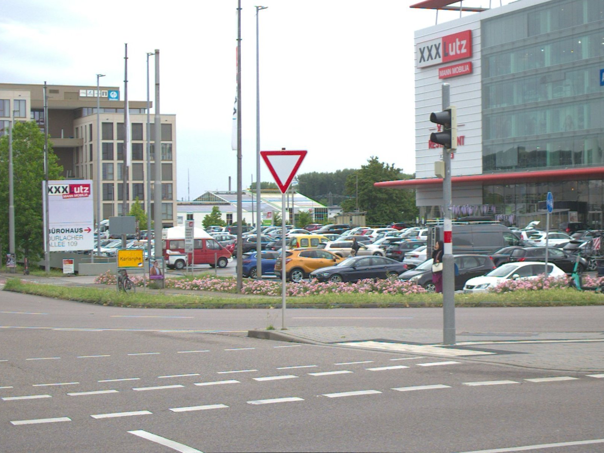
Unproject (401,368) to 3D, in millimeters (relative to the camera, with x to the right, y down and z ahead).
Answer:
(1139, 1618, 14834)

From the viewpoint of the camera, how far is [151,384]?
14.3 metres

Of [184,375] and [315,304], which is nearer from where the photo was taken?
[184,375]

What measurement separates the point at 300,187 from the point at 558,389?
978cm

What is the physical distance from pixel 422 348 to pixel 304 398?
5.82 meters

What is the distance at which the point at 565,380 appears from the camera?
513 inches

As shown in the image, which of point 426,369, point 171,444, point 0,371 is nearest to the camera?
point 171,444

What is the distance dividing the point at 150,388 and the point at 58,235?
2560 inches

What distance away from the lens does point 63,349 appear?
2062 cm

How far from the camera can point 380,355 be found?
1711 centimetres

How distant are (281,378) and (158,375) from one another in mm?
1820

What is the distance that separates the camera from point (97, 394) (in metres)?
13.5

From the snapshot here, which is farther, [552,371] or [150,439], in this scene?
[552,371]

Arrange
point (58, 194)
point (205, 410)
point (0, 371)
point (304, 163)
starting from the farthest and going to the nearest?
point (58, 194)
point (304, 163)
point (0, 371)
point (205, 410)

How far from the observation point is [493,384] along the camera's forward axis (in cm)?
1290

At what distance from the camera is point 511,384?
12.8 meters

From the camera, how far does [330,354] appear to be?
17614mm

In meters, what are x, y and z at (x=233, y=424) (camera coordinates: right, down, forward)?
(-0.57, 1.64, 10.77)

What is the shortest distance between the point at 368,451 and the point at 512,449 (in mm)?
999

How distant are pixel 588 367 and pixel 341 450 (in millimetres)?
5660

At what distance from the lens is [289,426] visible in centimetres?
1073

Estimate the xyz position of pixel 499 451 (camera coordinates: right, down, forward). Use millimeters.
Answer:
(1361, 1538, 8908)

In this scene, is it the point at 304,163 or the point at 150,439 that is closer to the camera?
the point at 150,439
